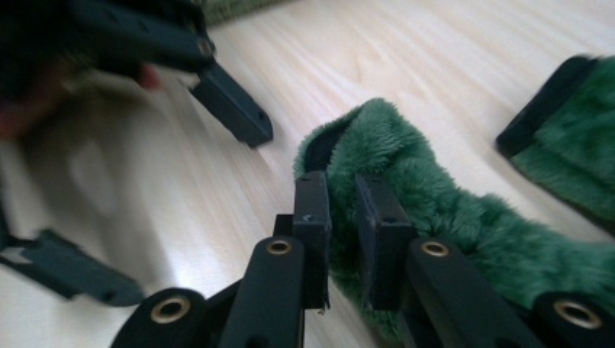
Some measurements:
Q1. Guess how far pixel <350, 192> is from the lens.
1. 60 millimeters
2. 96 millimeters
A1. 2

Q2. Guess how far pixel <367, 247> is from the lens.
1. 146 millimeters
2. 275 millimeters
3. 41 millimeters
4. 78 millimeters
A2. 4

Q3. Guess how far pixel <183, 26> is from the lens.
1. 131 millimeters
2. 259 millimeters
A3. 1

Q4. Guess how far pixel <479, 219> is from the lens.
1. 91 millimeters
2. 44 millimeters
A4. 1

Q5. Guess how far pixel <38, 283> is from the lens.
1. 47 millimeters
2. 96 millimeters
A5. 2

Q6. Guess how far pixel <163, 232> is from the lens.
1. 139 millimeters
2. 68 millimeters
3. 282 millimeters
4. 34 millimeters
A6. 1

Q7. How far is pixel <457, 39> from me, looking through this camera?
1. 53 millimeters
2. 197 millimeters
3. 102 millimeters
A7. 2

